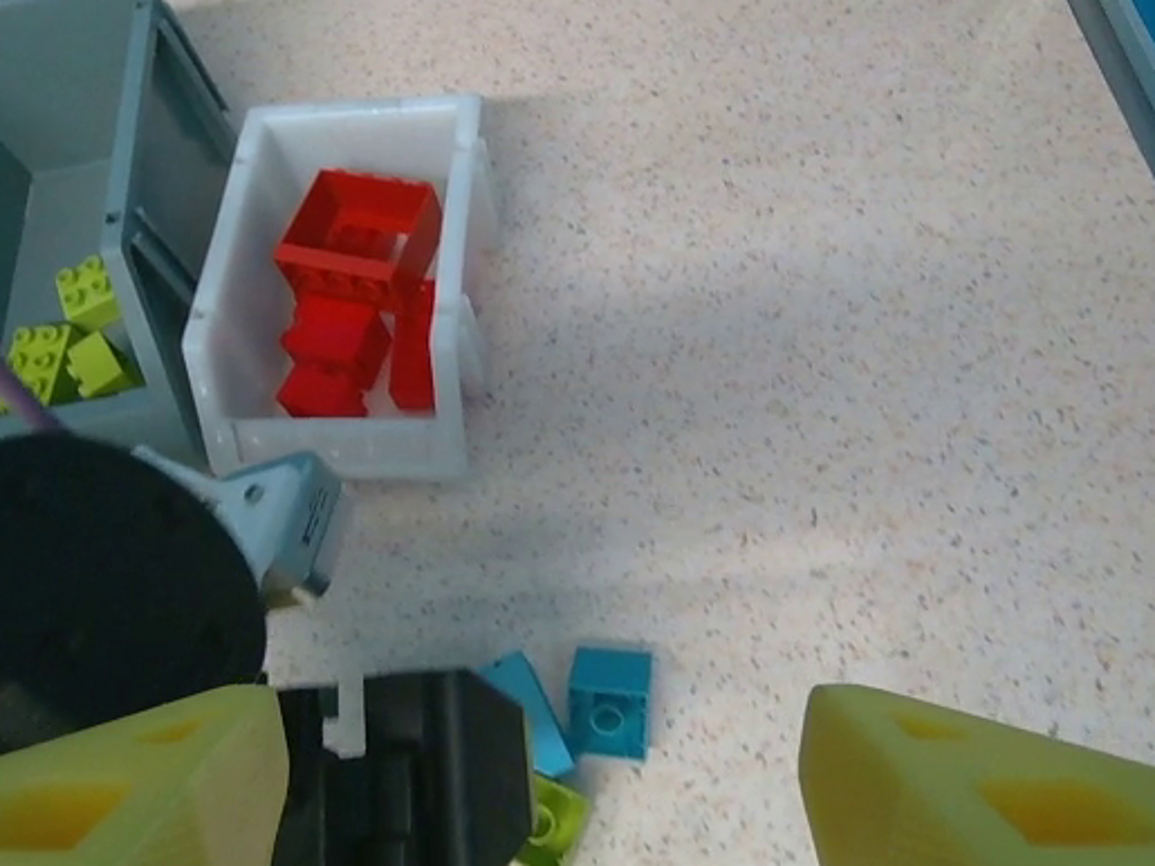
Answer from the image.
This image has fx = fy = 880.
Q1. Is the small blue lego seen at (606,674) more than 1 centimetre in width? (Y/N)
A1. Y

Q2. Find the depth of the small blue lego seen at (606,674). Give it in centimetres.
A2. 34.6 centimetres

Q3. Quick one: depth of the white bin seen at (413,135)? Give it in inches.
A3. 17.1 inches

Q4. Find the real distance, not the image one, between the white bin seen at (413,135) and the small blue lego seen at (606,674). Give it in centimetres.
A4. 26.9 centimetres

